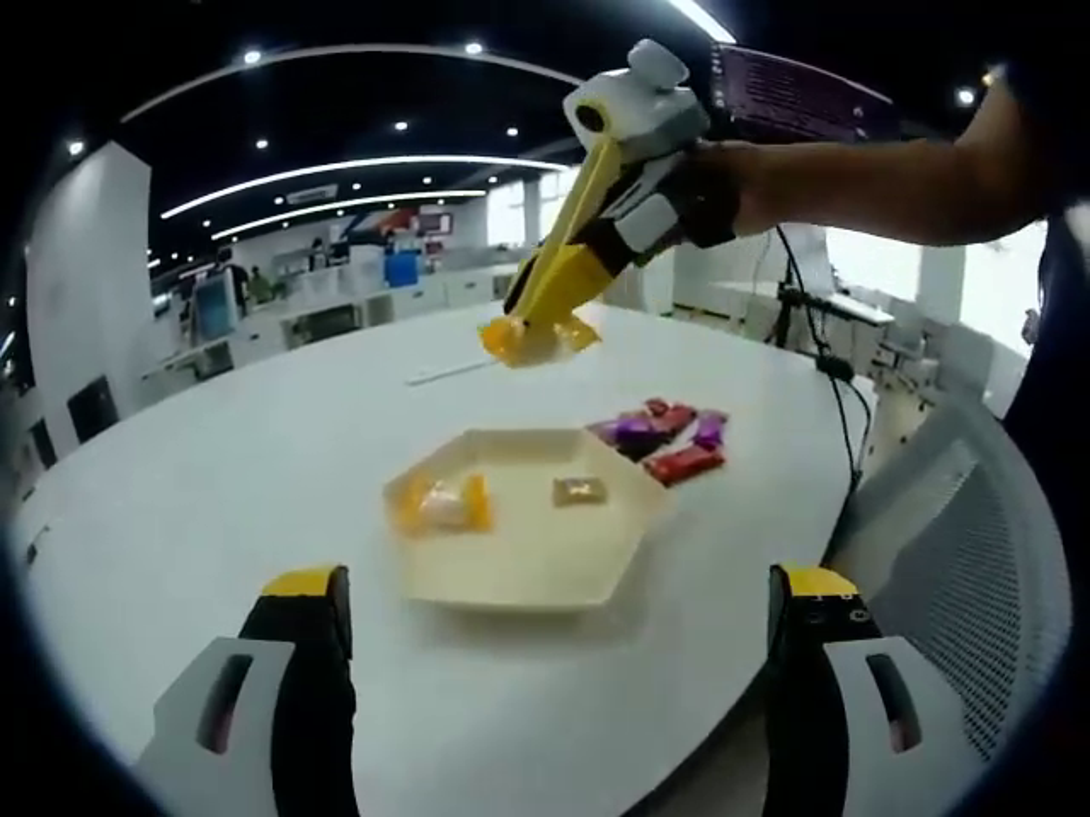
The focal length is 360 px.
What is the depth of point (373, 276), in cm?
218.4
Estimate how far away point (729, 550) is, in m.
0.242
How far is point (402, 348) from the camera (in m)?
0.774
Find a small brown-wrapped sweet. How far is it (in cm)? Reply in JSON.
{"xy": [581, 494], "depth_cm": 29.7}
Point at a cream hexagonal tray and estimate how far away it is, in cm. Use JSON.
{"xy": [586, 572], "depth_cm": 23.0}
